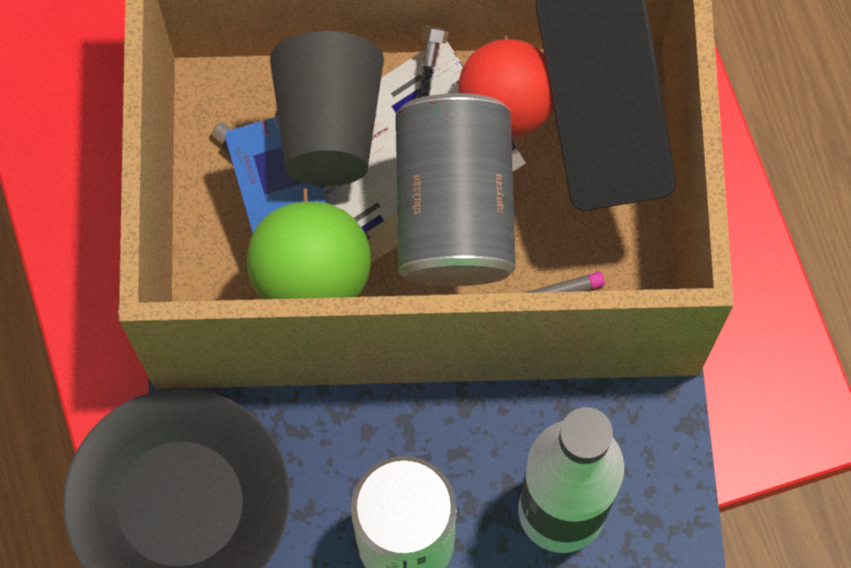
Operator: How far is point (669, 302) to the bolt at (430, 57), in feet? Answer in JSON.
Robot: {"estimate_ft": 0.8}
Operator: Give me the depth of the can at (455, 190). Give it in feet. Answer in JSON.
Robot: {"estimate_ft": 4.1}
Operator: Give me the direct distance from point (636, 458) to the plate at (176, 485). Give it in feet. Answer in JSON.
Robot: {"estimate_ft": 1.0}
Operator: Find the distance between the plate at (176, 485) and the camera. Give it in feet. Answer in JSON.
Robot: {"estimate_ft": 4.6}
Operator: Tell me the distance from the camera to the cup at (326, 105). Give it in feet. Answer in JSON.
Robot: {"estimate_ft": 4.3}
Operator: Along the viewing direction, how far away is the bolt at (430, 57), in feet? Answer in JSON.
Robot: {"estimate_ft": 4.6}
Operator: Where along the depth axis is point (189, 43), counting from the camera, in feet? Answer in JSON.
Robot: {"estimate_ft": 4.8}
